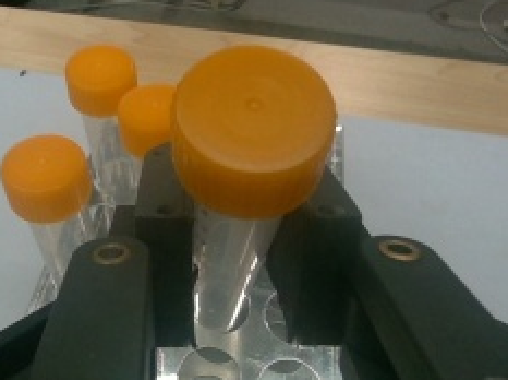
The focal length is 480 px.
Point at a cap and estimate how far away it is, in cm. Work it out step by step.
Location: (99, 66)
Opposite edges: (101, 46), (101, 116)
Size in the image = 116 − 46 = 70 px
Real size ≈ 2.1 cm
Distance = focal length × real size / size in the image = 480 × 2.1 / 70 = 14.4 cm
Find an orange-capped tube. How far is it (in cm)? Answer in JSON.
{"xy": [44, 164], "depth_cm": 11.4}
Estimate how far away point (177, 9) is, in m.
1.580
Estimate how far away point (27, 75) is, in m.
0.334
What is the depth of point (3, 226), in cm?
25.9
